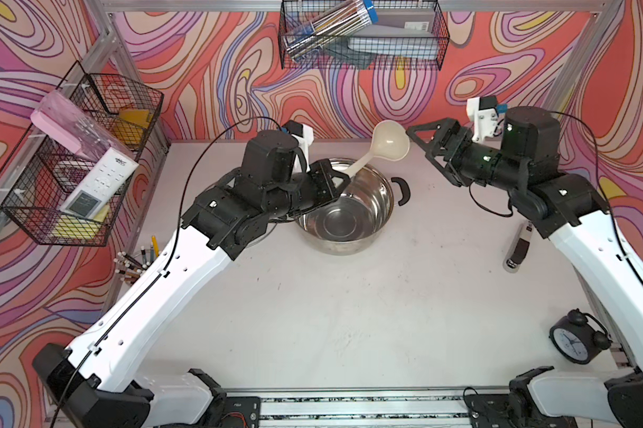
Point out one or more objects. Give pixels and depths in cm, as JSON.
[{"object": "grey white box in basket", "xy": [408, 32], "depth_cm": 90.0}, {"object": "pink box in basket", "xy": [56, 112], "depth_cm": 75.2}, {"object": "white remote control", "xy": [108, 174], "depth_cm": 69.3}, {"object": "tube of straws blue cap", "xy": [359, 13], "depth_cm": 78.9}, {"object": "black alarm clock", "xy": [562, 333], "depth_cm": 81.3}, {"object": "yellow object in basket", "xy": [130, 124], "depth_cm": 79.2}]
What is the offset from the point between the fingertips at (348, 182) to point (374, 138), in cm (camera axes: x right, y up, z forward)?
6.1, 9.2, 14.2
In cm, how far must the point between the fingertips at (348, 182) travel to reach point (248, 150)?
23.9
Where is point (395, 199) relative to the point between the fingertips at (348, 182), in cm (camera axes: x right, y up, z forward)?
12.6, -4.6, 26.3
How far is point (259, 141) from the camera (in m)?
0.49
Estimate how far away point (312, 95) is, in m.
1.14
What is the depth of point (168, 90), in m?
1.11
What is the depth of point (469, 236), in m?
1.02
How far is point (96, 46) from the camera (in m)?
0.90
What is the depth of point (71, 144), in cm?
68.4
